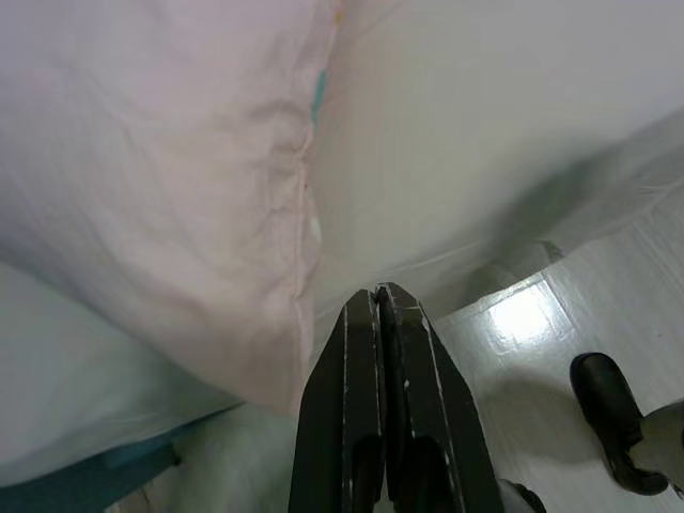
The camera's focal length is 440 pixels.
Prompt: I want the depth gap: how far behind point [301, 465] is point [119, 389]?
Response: 25.2 cm.

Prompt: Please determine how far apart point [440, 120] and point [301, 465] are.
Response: 26.9 cm.

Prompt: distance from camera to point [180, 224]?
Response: 19.8 cm.

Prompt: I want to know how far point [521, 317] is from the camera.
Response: 69.8 cm.

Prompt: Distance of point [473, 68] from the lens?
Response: 29.1 cm.

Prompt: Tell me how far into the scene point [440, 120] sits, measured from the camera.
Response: 29.2 cm.

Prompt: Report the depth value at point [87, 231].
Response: 20.2 cm.

